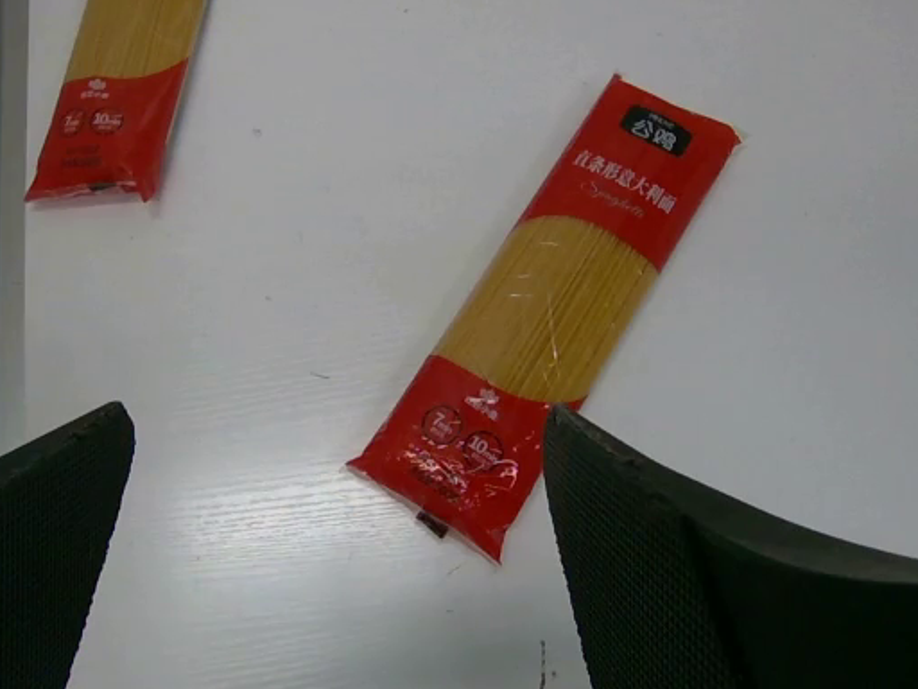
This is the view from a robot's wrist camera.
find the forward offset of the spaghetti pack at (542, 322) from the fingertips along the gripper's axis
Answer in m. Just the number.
0.161
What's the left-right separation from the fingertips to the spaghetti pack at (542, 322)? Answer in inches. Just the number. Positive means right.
+4.0
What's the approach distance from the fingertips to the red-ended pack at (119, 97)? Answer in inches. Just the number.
11.8
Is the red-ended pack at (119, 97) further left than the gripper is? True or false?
true
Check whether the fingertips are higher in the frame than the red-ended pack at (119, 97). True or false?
false
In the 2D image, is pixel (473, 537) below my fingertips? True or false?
true
